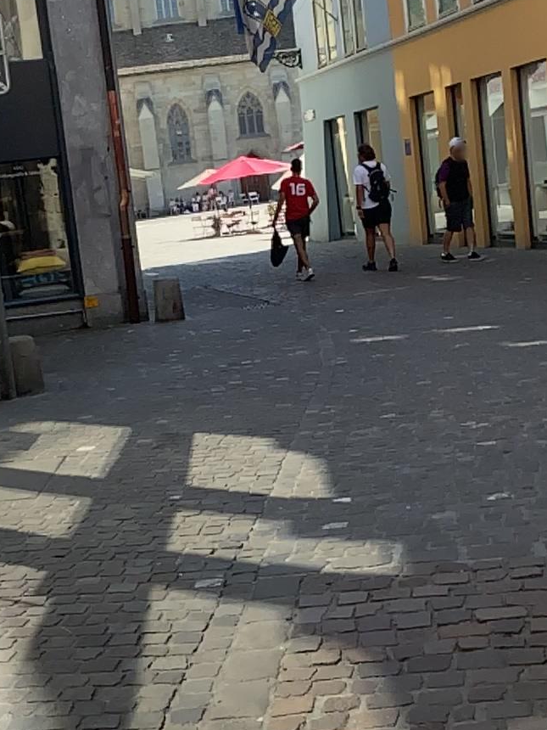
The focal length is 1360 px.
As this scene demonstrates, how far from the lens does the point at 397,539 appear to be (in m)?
4.76

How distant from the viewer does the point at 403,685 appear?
343 centimetres

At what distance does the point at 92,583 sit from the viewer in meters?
4.63

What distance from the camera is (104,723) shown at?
11.3 ft

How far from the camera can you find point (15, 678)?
3.80 meters

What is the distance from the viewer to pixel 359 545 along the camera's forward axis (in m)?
4.74
